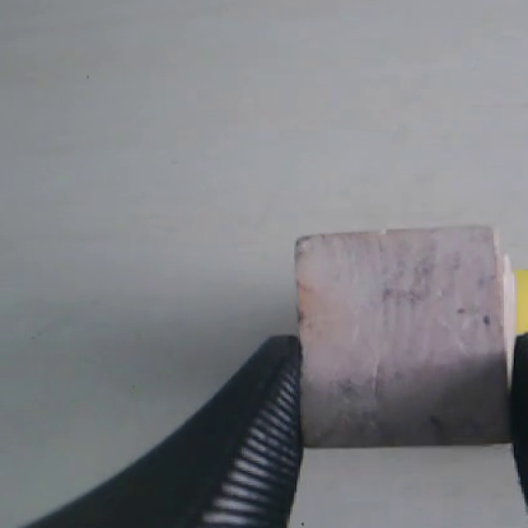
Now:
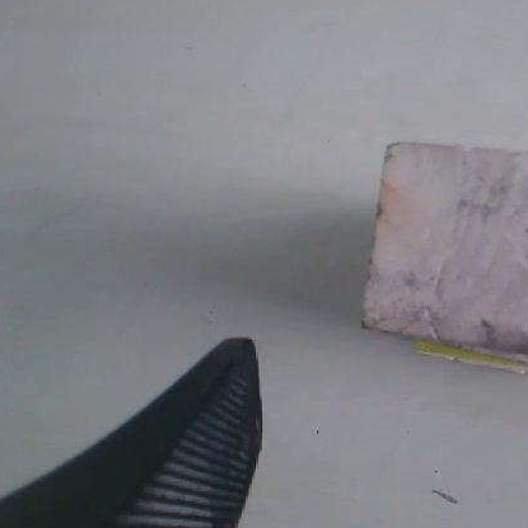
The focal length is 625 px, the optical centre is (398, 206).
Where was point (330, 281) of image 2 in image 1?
hidden
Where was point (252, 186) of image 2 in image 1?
[237, 287]
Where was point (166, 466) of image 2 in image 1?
on the gripper
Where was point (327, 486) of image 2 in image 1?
out of view
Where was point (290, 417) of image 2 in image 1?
hidden
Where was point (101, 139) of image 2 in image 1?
[97, 252]
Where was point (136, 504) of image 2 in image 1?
on the gripper
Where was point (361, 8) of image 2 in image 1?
[332, 122]
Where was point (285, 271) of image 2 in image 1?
hidden
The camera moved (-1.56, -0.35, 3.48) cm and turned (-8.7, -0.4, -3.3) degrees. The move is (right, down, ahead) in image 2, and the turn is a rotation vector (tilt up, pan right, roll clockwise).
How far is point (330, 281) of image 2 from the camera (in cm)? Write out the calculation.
Same point in image 1: hidden, so can't triangulate
Depth ≈ 36.7 cm
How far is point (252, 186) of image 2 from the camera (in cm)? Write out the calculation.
Same point in image 1: (237, 287)
Lens distortion: small
Without the rotation = (237, 287) rotated by (8.7, 0.4, 3.3) degrees = (241, 182)
Parallax in x = 241 − 252 = -11 px
Pixels from centre = 241 − 398 = -157 px
Depth = (focal length × move right − pixels from centre × move ahead) / parallax = (625 × (-1.56) − (-157) × 3.48) / (-11) = (-975 − (-546.36)) / (-11) = -428.64 / (-11) = 39.0 cm
